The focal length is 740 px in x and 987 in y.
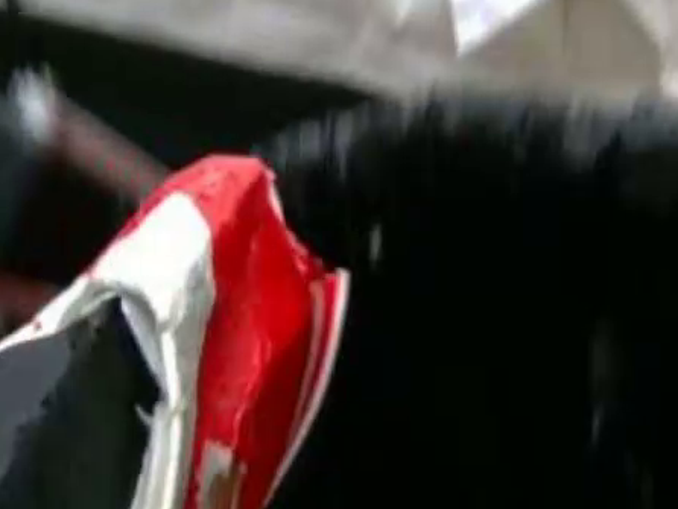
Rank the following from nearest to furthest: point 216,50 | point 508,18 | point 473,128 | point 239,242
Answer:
point 239,242 < point 473,128 < point 508,18 < point 216,50

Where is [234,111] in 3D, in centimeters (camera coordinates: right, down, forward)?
(-9.4, -9.9, 70.9)

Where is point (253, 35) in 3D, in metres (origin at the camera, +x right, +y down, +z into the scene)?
(-0.071, -0.141, 0.657)

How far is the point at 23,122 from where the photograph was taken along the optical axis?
0.606ft

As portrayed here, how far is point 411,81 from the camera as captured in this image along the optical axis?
2.170 ft

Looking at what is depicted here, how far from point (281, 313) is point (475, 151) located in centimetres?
7.8

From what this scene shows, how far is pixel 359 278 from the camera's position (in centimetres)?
24.0

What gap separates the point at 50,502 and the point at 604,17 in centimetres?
56.7

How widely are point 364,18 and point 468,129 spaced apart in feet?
1.45

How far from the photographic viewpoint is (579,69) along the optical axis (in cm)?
60.8

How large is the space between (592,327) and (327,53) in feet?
1.57

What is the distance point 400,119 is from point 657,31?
1.438ft

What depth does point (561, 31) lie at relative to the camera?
579 millimetres

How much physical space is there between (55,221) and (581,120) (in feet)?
0.46

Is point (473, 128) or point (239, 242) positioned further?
point (473, 128)

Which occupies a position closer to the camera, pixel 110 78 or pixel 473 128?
pixel 473 128

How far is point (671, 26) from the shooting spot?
0.59 m

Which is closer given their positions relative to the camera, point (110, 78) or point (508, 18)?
point (508, 18)

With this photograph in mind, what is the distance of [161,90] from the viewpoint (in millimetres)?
704

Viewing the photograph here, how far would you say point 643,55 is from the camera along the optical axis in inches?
23.37

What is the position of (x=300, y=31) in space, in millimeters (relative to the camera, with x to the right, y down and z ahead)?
(-31, -144, 654)

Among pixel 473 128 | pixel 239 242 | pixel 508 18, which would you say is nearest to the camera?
pixel 239 242

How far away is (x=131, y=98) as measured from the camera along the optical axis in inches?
28.34
